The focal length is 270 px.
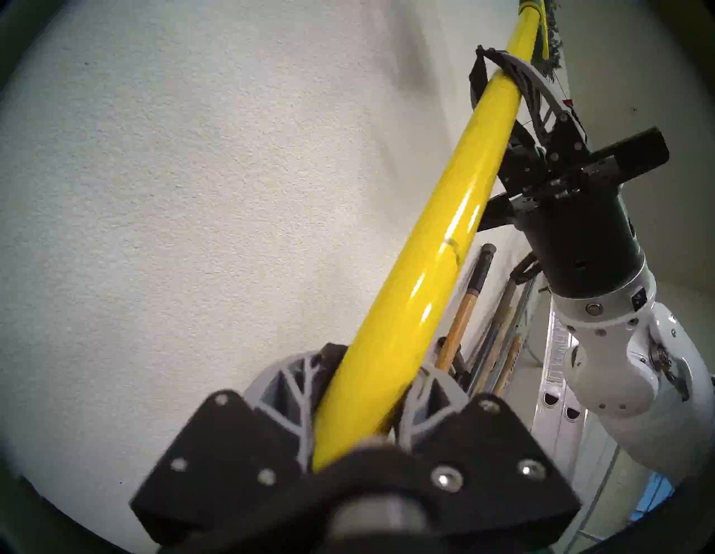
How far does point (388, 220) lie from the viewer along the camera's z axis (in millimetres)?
473

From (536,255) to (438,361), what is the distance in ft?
1.685

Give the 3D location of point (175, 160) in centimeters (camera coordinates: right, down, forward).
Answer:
(-17.2, -11.0, 23.7)

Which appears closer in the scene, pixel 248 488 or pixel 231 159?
pixel 248 488

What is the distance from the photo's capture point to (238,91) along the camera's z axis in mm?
261

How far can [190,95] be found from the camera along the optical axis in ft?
0.755

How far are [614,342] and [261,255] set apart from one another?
1.127 feet

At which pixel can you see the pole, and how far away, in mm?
(426, 270), 102 mm

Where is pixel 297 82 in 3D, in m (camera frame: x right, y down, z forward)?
(-0.070, -0.233, 0.303)

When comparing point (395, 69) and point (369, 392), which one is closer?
point (369, 392)

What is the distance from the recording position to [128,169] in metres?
0.210

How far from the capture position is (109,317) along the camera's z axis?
0.723ft

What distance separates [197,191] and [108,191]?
0.082 metres

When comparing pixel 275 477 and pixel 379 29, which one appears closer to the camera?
pixel 275 477

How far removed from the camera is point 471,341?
2.813 feet

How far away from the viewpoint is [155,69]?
201 mm

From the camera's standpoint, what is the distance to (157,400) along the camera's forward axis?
0.863ft

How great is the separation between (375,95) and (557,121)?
1.071 feet
